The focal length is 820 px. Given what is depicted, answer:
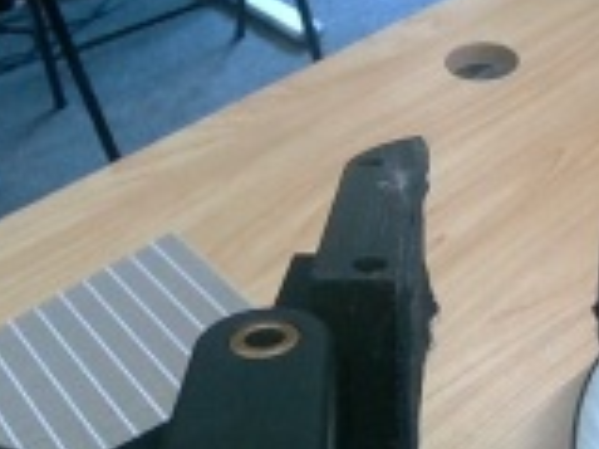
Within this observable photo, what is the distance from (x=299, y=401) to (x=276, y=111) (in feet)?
1.553

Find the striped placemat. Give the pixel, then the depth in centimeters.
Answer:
[77,394], 38.4 centimeters

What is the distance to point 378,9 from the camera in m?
1.889

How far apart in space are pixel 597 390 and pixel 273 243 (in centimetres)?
19.7

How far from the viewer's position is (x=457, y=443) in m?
0.328

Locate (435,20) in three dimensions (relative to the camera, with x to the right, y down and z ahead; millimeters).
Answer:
(100, -149, 588)

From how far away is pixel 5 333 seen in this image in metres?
0.420

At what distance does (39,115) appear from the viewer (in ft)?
5.816

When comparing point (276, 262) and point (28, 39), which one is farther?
point (28, 39)

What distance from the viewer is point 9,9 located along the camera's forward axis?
211.4 cm

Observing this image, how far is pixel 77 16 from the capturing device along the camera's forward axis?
207.7cm

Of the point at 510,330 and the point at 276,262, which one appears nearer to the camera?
the point at 510,330

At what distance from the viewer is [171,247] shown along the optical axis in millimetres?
448

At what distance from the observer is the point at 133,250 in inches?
17.72

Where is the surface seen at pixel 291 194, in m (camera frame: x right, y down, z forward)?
(-0.002, -0.017, 0.465)

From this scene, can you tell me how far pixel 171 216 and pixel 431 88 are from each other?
0.604ft

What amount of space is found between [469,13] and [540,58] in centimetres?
8.4

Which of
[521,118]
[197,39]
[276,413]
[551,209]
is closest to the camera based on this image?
[276,413]
